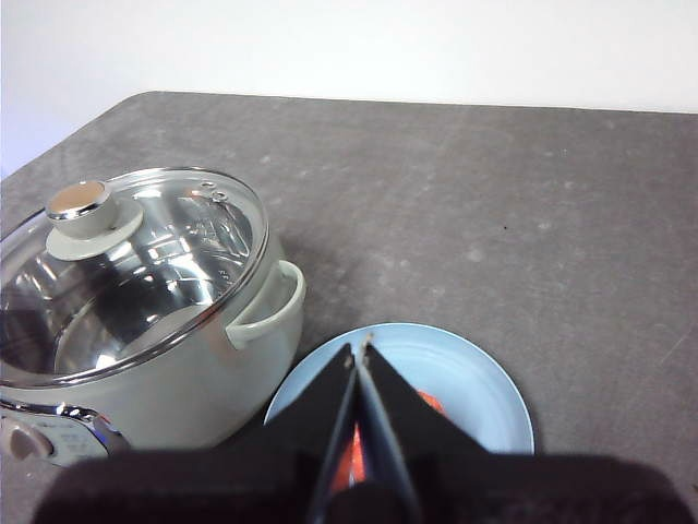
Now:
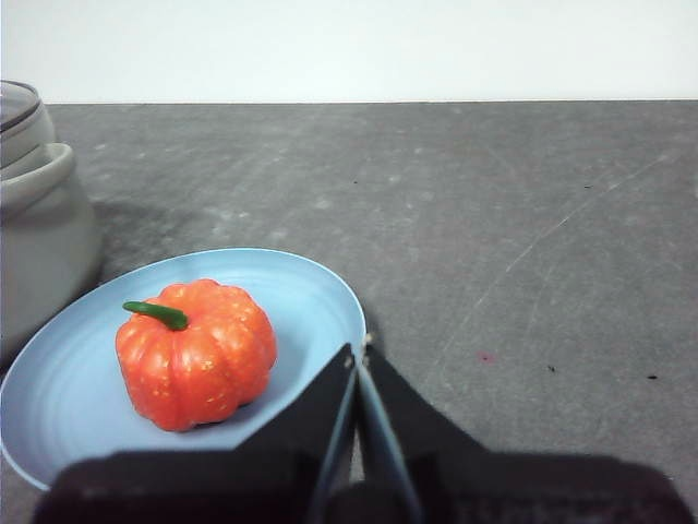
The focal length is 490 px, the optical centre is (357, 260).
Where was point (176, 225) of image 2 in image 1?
[347, 270]
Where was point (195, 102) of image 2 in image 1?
[339, 98]
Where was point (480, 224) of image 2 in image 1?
[634, 299]
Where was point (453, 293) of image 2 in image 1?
[606, 386]
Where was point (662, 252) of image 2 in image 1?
out of view
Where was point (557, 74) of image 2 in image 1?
out of view
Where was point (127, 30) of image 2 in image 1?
[279, 31]
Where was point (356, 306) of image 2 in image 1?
[523, 407]
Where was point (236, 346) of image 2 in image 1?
hidden
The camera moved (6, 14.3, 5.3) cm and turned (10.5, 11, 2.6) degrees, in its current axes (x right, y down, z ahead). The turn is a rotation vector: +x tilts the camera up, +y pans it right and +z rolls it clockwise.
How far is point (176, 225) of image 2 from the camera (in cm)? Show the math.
Match in image 1: (347, 270)
Lens distortion: small
With the camera's turn undone = (347, 270) rotated by (-10.5, -11, -2.6) degrees = (252, 365)
Shift in y = 365 - 225 = 140 px
Pixels from centre = 365 - 260 = 105 px
Depth = (focal length × move down - pixels from centre × move ahead) / shift = (490 × 14.3 - 105 × 5.3) / 140 = (7007 - 556.5) / 140 = 6450.5 / 140 = 46.1 cm
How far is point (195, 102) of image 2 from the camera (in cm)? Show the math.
Match in image 1: (339, 98)
Lens distortion: small
With the camera's turn undone = (339, 98) rotated by (-10.5, -11, -2.6) degrees = (240, 193)
Shift in y = 193 - 102 = 91 px
Pixels from centre = 193 - 260 = -67 px
Depth = (focal length × move down - pixels from centre × move ahead) / shift = (490 × 14.3 - (-67) × 5.3) / 91 = (7007 - (-355.1)) / 91 = 7362.1 / 91 = 80.9 cm
